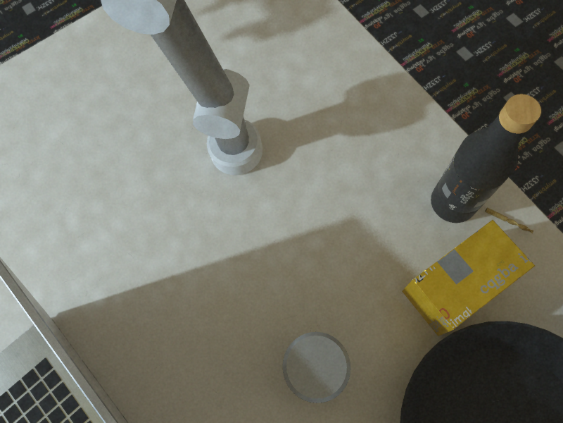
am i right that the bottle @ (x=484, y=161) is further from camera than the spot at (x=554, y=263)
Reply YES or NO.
NO

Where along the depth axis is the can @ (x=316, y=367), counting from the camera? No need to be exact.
487 millimetres

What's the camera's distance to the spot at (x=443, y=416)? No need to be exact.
574 millimetres

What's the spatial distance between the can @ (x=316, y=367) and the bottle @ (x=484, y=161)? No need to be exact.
262 millimetres

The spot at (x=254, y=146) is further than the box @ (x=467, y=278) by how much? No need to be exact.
110 millimetres

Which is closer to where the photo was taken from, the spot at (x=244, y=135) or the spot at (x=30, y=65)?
the spot at (x=244, y=135)

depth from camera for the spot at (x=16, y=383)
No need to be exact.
605 millimetres

